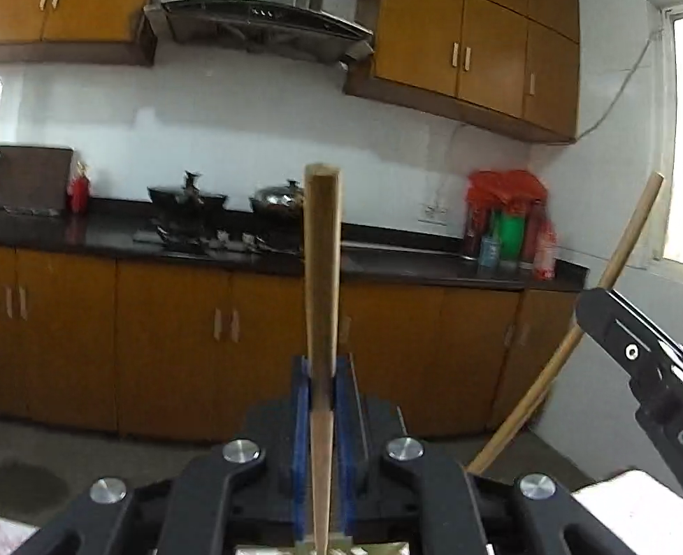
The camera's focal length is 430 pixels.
* **the point at (41, 406) depth value (m):** 1.28
* **sensor-to-point at (5, 133) distance (m):** 1.49
* **straight-line distance the point at (15, 182) to the point at (674, 244) (m):** 2.96
* **Euclidean the point at (5, 133)–the point at (542, 342) (m):** 2.73
* **Euclidean distance the point at (41, 406) to the point at (533, 306) (m):** 2.07
* **lens-to-point at (542, 342) distance (m):** 1.83
* **depth to the point at (633, 160) (m):** 1.55
